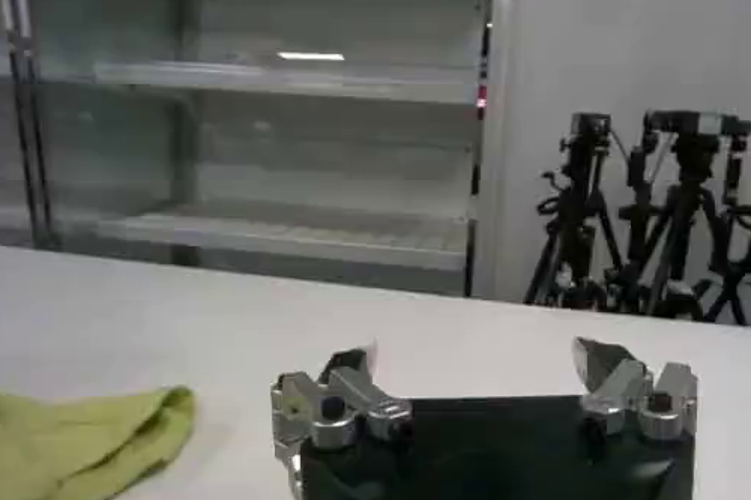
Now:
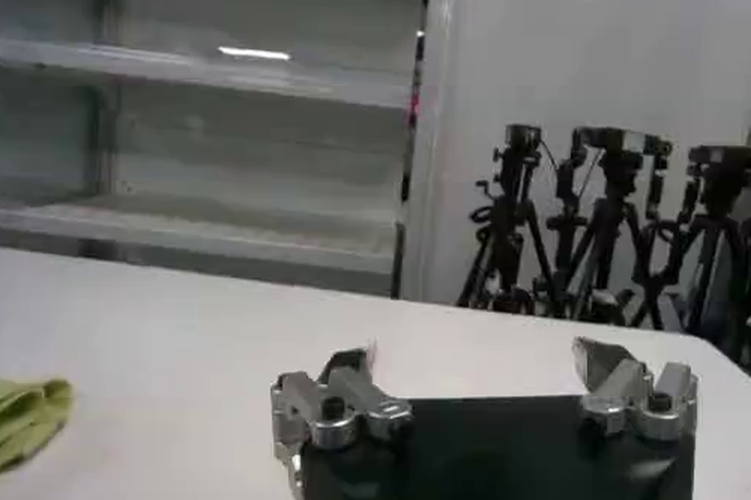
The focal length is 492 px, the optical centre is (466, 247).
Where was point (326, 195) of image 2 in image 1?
[393, 194]
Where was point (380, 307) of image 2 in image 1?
[464, 307]
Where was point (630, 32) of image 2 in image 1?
[700, 7]
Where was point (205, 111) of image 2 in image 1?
[276, 118]
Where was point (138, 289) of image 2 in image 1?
[236, 295]
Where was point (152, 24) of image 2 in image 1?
[225, 38]
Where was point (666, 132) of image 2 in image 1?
[742, 112]
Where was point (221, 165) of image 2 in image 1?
[293, 169]
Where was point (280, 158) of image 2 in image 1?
[348, 159]
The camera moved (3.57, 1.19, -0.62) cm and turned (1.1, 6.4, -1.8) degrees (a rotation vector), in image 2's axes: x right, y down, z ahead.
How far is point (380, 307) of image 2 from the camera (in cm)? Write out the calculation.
Same point in image 1: (464, 307)
Lens distortion: small
With the camera's turn undone = (464, 307) rotated by (-1.1, -6.4, 1.8) degrees = (407, 316)
Shift in x = 407 - 380 = 27 px
Pixels from centre = 407 - 466 = -59 px
Depth = (focal length * move right - pixels from centre * move ahead) / shift = (492 * 3.57 - (-59) * (-0.62)) / 27 = (1756.44 - 36.58) / 27 = 1719.86 / 27 = 63.7 cm
